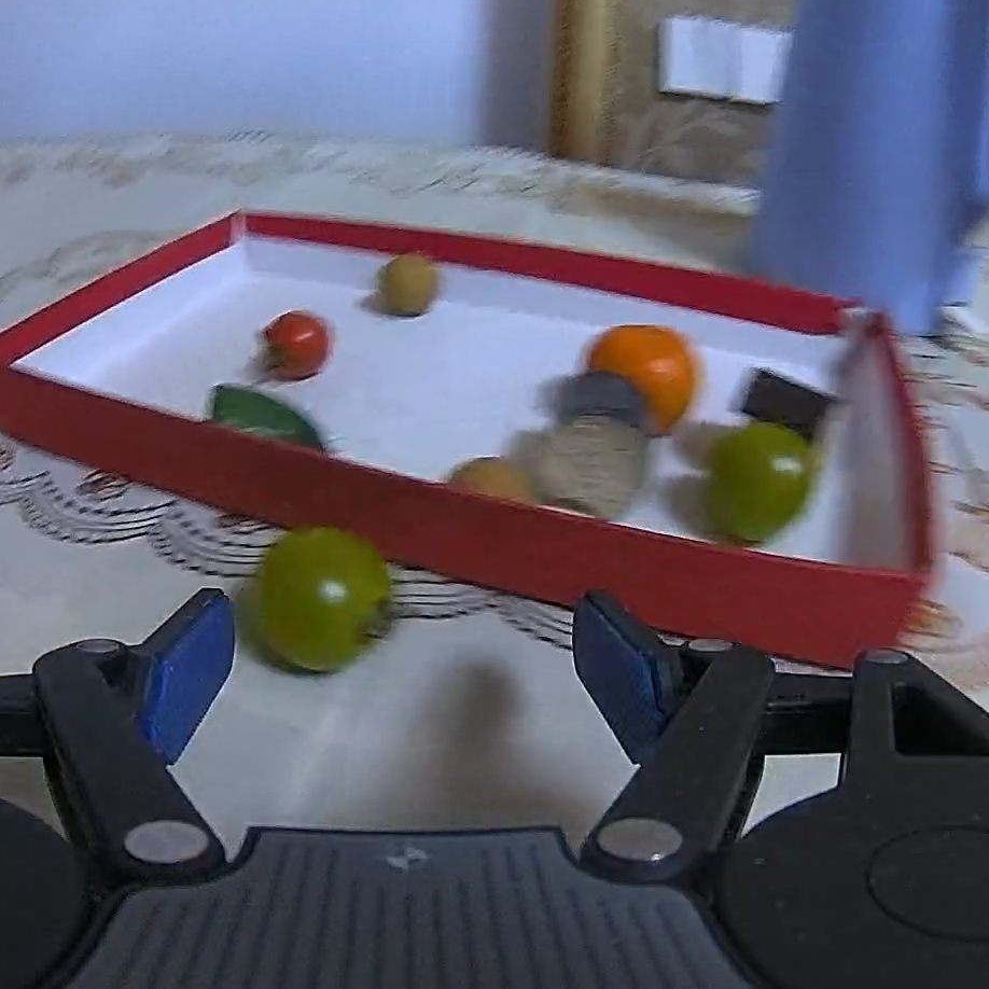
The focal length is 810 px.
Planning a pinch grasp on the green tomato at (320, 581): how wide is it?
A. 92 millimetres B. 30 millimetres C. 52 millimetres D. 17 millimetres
B
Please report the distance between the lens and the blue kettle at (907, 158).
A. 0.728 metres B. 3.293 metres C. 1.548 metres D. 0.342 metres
D
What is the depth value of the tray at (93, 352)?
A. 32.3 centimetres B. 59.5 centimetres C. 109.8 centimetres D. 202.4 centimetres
A
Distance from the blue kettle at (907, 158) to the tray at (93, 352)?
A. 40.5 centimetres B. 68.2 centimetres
A
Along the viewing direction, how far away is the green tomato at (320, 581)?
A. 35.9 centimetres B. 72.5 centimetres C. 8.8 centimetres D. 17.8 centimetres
D
